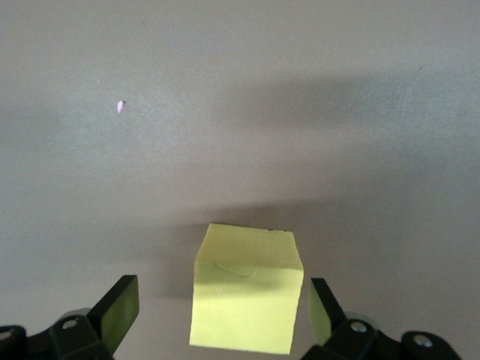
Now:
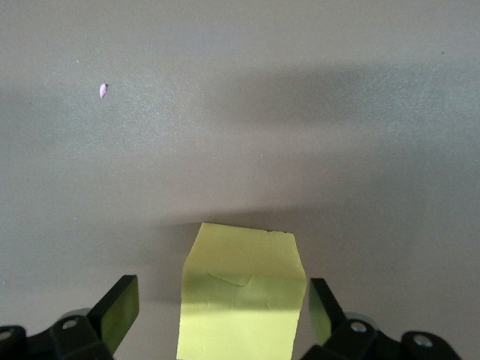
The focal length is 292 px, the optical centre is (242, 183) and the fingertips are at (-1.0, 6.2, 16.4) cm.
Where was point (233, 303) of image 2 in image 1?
[240, 292]
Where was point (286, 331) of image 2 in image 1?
[286, 317]
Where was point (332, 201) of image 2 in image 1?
[327, 201]
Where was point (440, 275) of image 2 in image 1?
[429, 269]
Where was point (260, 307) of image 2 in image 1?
[263, 295]
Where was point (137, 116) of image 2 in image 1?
[151, 129]
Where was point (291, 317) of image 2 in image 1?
[291, 304]
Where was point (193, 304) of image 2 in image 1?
[204, 294]
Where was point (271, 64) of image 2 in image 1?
[269, 79]
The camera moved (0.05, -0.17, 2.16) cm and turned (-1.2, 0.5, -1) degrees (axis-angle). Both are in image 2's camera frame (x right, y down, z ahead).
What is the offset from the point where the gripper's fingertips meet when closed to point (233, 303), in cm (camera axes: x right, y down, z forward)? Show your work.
Match in image 1: (240, 292)
Lens distortion: small
Without the rotation = (240, 292) rotated by (1.2, -0.5, 1) degrees = (236, 285)
Parallax in y = 285 - 303 = -18 px
Pixels from centre = 285 - 183 = 102 px
Depth = (focal length * move down - pixels from centre * move ahead) / parallax = (292 * (-0.17) - 102 * 2.16) / (-18) = (-49.64 - 220.32) / (-18) = -269.96 / (-18) = 15.0 cm
Right of the camera = (x - centre x) * depth / focal length = (233 - 242) * 15.0 / 292 = -0.5 cm
Down from the camera = (y - centre y) * depth / focal length = (303 - 183) * 15.0 / 292 = 6.2 cm
Offset = (right, down, depth) - fingertips = (-0.5, 6.2, 15.0) - (-1.0, 6.2, 16.4) = (0.5, 0.0, -1.4) cm
Would the fingertips close on that exact spot? yes
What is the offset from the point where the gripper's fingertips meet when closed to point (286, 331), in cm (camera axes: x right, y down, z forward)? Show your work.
Match in image 1: (286, 317)
Lens distortion: small
Without the rotation = (286, 317) rotated by (1.2, -0.5, 1) degrees = (281, 310)
Parallax in y = 310 - 331 = -21 px
Pixels from centre = 310 - 183 = 127 px
Depth = (focal length * move down - pixels from centre * move ahead) / parallax = (292 * (-0.17) - 127 * 2.16) / (-21) = (-49.64 - 274.32) / (-21) = -323.96 / (-21) = 15.4 cm
Right of the camera = (x - centre x) * depth / focal length = (286 - 242) * 15.4 / 292 = 2.3 cm
Down from the camera = (y - centre y) * depth / focal length = (331 - 183) * 15.4 / 292 = 7.8 cm
Offset = (right, down, depth) - fingertips = (2.3, 7.8, 15.4) - (-1.0, 6.2, 16.4) = (3.3, 1.6, -1.0) cm
Would the fingertips close on that exact spot? maybe
